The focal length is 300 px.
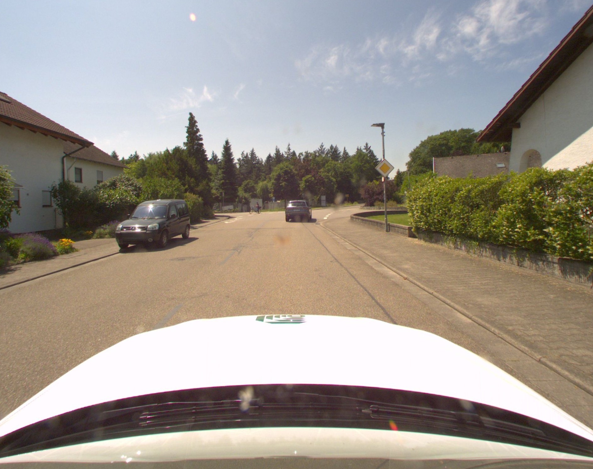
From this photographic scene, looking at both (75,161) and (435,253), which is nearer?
(435,253)

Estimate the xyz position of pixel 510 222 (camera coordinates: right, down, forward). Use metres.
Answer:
(4.18, -0.27, 6.30)

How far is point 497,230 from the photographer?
678 centimetres

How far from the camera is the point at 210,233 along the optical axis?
1569 centimetres

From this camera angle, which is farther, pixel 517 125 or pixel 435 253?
pixel 517 125

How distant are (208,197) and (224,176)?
24319 mm

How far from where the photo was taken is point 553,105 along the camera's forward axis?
9.70m

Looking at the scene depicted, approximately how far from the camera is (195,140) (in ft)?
110

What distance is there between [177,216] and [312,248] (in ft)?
19.4

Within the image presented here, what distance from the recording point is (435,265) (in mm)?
6931

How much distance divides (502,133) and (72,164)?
2940cm

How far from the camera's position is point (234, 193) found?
5599 centimetres

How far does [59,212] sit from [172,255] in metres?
12.7

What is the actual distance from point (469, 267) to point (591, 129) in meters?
6.14

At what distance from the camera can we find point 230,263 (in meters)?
7.63

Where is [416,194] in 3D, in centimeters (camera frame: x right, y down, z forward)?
(394, -136, 1025)

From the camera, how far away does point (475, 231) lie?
293 inches

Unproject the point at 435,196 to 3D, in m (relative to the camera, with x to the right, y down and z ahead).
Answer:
(4.01, -1.13, 9.07)

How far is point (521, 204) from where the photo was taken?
599cm

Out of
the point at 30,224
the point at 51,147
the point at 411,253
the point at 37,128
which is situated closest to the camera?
the point at 411,253

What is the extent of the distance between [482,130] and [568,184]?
788cm

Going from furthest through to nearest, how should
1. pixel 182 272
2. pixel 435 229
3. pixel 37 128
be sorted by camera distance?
pixel 37 128
pixel 435 229
pixel 182 272

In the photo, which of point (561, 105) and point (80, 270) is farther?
point (561, 105)
